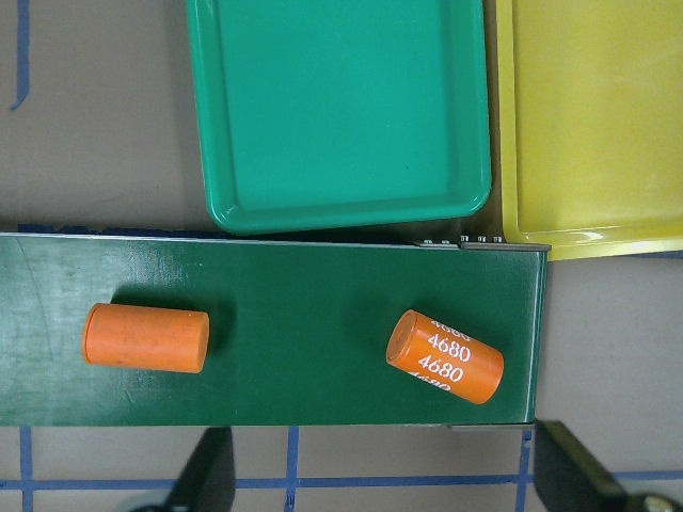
From the viewpoint of this photo, the surface at (591,299) is 50 centimetres away.
From the viewpoint of this photo, the surface at (247,49) is 43 centimetres away.
From the viewpoint of this photo, the surface at (367,124) is 45 centimetres away.
From the viewpoint of this photo, the surface at (345,420) is 41 centimetres away.
